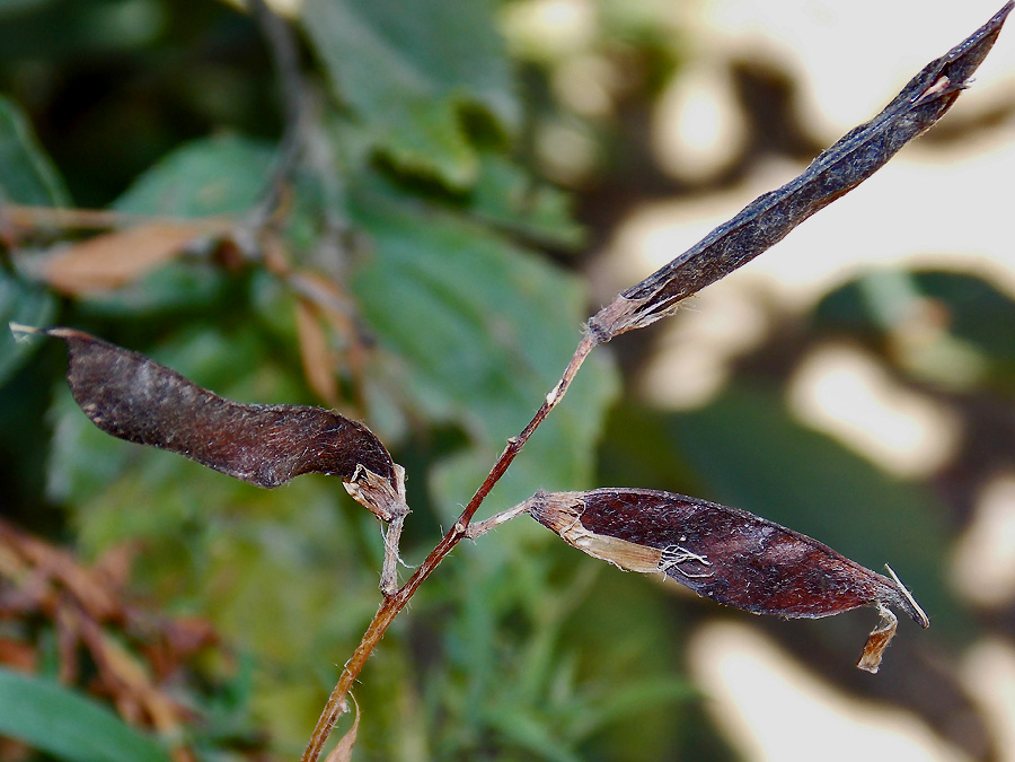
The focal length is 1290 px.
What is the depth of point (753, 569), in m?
0.090
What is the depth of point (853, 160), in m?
0.086
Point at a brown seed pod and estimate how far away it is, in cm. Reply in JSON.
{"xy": [725, 555], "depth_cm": 9.0}
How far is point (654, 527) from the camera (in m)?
0.090
